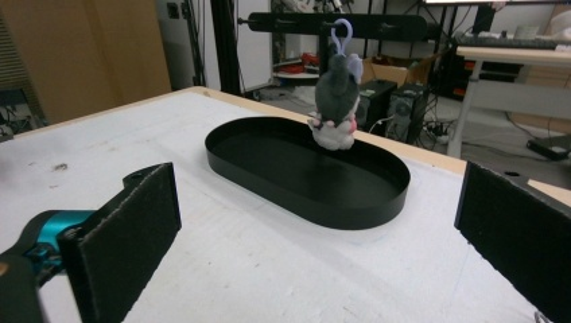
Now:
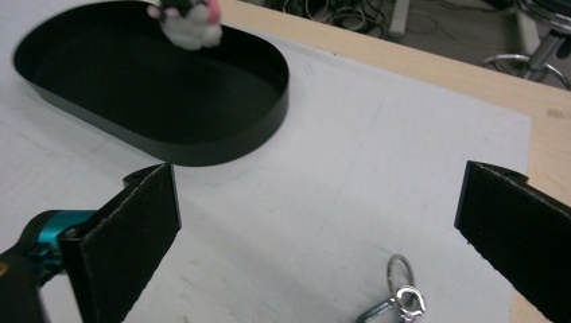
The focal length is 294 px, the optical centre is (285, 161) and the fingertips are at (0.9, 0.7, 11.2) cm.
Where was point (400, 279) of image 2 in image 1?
out of view
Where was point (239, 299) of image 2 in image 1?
out of view
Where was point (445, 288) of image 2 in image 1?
out of view
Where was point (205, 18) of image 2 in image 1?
[348, 129]
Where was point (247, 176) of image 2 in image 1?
[382, 241]
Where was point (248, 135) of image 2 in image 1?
[378, 211]
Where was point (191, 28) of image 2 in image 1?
[337, 135]
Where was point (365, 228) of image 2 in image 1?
[497, 293]
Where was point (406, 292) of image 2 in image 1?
out of view
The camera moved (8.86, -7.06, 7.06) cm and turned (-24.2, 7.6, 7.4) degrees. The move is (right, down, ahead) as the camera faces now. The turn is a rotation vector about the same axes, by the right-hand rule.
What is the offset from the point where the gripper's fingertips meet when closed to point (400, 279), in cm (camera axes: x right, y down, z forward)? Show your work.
Same point in image 1: out of view, so can't triangulate
Estimated depth ≈ 18.8 cm
Right of the camera ≈ 7.5 cm
Down from the camera ≈ 7.6 cm
Offset = (right, down, depth) − fingertips = (7.5, 7.6, 18.8) − (0.9, 0.7, 11.2) = (6.6, 6.9, 7.6) cm
If I closed now, would that point be between the fingertips? no
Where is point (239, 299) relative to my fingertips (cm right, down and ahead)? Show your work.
Same point in image 1: out of view, so can't triangulate
Estimated depth ≈ 18.3 cm
Right of the camera = (x − centre x) × depth ÷ focal length = (239 − 285) × 18.3 ÷ 294 = -2.9 cm
Down from the camera = (y − centre y) × depth ÷ focal length = (299 − 161) × 18.3 ÷ 294 = 8.6 cm
Offset = (right, down, depth) − fingertips = (-2.9, 8.6, 18.3) − (0.9, 0.7, 11.2) = (-3.8, 7.9, 7.1) cm
If I closed now, would that point be between the fingertips? no
